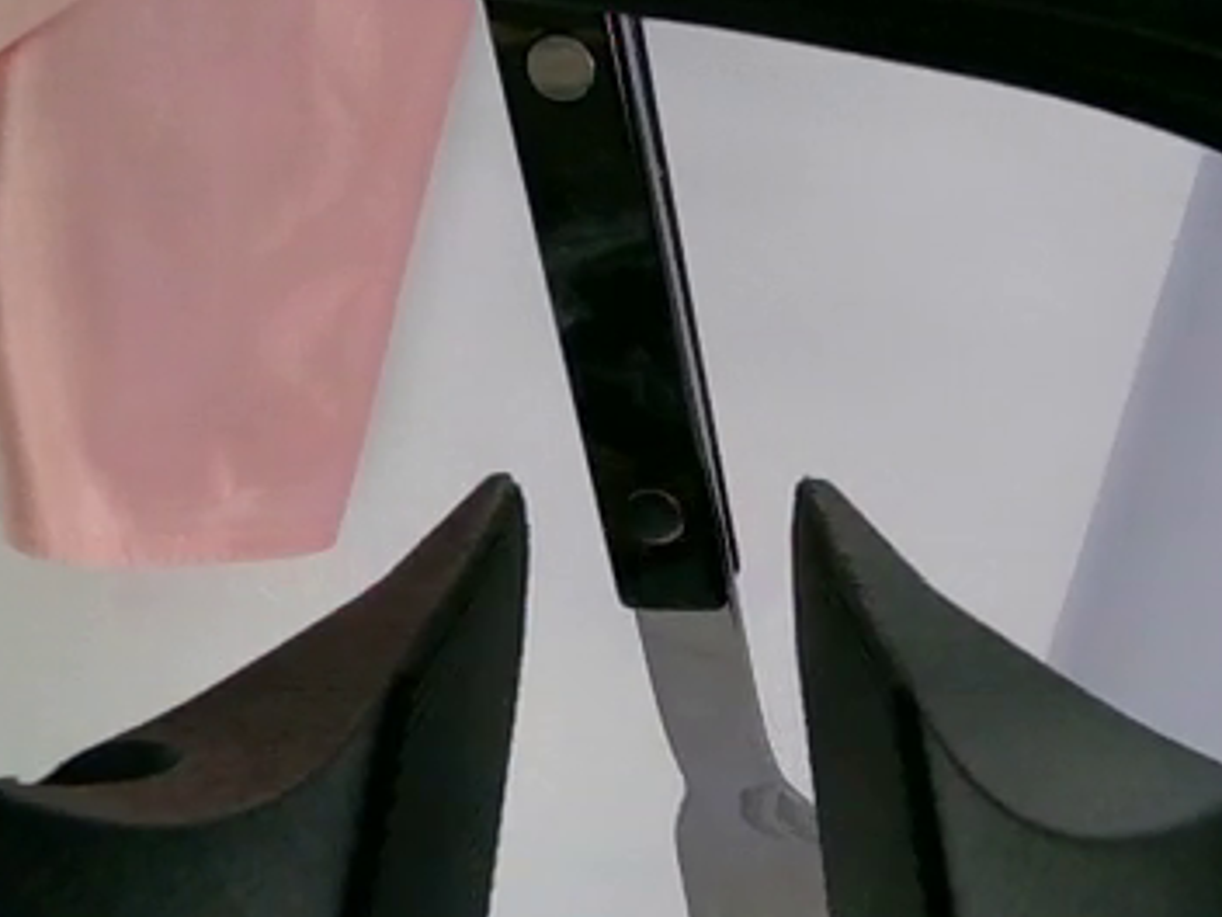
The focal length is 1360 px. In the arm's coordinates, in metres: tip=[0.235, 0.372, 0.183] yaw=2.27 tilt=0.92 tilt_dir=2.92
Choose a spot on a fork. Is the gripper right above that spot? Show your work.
Fork: at (626, 335)
Spot straight below the gripper: (68, 217)
Error right in the picture ≈ -0.011 m (measured in the arm's xy plane; from this camera angle, the point appears right of the landing spot)
Error up in the picture ≈ 0.024 m (measured in the arm's xy plane; from this camera angle, the point appears below the landing spot)
Picture right, in the arm's axes = (cos(yaw), sin(yaw)) = (cos(2.27), sin(2.27)) = (-0.644, 0.765)
Picture up, in the arm's axes = (-sin(yaw), cos(yaw)) = (-0.765, -0.644)
Move = error right * picture right + error up * picture up = -0.011 * (-0.644, 0.765) + 0.024 * (-0.765, -0.644) = (-0.011, -0.024) m
Target = tip + move = (0.235, 0.372) + (-0.011, -0.024) = (0.224, 0.348) m
Distance to move = sqrt((-0.011)^2 + (-0.024)^2) = 0.026 m
Lined up (within 0.02 m)? 0.026 >= 0.02, so no
